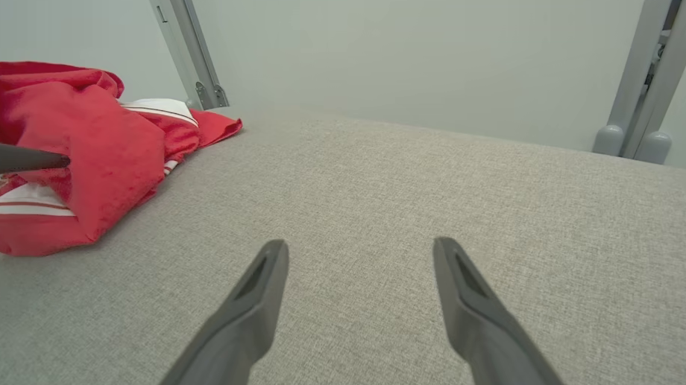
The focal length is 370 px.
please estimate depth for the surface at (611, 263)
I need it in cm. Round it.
22 centimeters
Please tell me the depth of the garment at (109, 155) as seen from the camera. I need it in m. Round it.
0.33 meters
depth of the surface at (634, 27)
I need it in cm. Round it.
55 centimeters
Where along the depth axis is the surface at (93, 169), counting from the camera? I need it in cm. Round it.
31 centimeters
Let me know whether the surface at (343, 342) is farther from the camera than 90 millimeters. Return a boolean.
true
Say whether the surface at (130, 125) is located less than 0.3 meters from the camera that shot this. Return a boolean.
false
